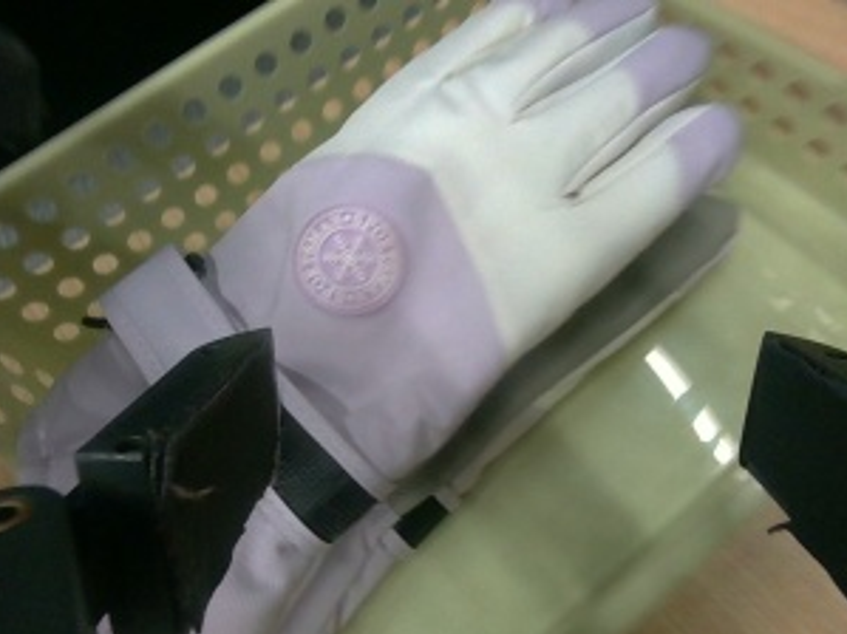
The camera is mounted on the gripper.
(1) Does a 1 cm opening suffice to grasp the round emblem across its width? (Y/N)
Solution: N
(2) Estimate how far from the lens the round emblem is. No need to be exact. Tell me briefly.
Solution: Close to 16 cm.
